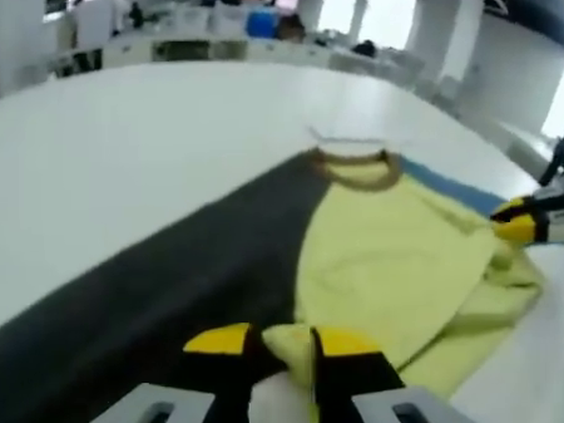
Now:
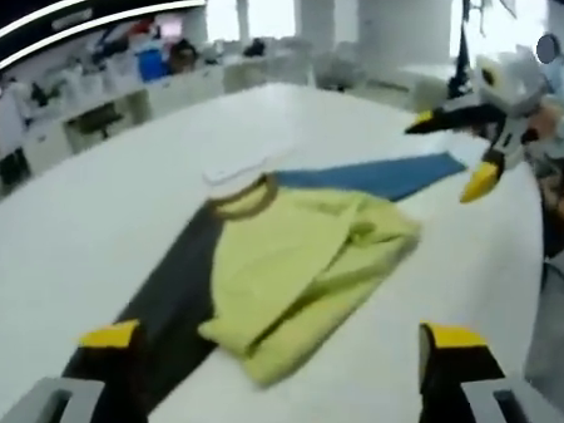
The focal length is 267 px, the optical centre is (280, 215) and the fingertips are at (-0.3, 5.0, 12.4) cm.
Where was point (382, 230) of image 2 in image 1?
[517, 272]
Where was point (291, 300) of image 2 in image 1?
[435, 330]
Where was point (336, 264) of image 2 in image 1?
[473, 296]
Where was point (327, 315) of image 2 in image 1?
[462, 360]
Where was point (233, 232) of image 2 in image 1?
[340, 202]
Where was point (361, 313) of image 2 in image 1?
[489, 367]
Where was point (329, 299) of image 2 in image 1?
[455, 340]
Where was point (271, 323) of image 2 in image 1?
[412, 352]
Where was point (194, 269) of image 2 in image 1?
[280, 226]
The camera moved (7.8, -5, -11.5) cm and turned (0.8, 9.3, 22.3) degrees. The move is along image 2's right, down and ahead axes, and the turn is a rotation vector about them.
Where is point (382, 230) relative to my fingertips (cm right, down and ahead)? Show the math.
Match in image 1: (517, 272)
Lens distortion: too large to triangulate
Depth by eye ≈ 34.3 cm
Right of the camera ≈ 14.0 cm
Down from the camera ≈ 2.0 cm
From the fingertips = (right, down, depth) - fingertips = (14.0, 2.0, 34.3) - (-0.3, 5.0, 12.4) = (14.3, -3.0, 21.9) cm
Between the fingers? no
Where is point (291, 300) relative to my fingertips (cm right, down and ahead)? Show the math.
Match in image 1: (435, 330)
Lens distortion: too large to triangulate
Depth by eye ≈ 26.4 cm
Right of the camera ≈ 1.2 cm
Down from the camera ≈ 8.7 cm
From the fingertips = (right, down, depth) - fingertips = (1.2, 8.7, 26.4) - (-0.3, 5.0, 12.4) = (1.5, 3.7, 14.0) cm
Between the fingers? no
